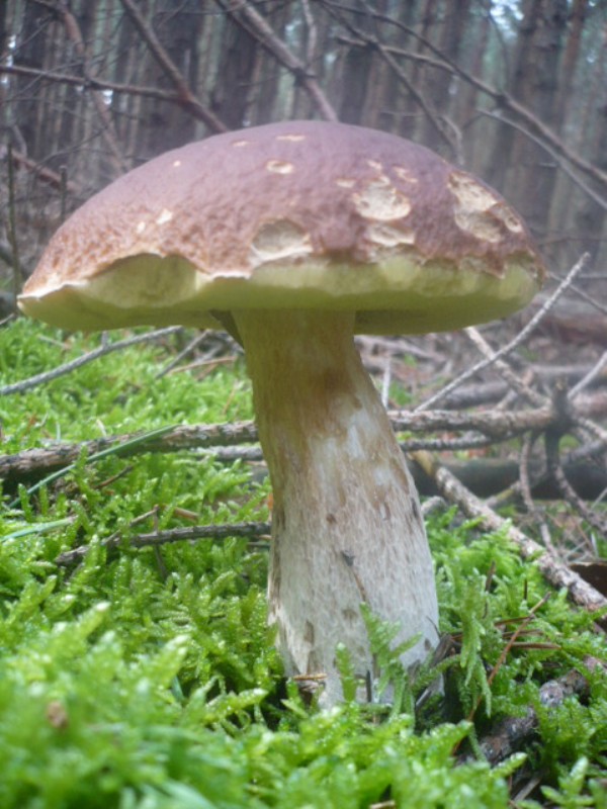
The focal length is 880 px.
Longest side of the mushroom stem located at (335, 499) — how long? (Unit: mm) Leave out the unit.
106

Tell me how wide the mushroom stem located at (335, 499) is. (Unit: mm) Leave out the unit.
40

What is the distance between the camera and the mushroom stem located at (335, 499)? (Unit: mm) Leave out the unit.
246

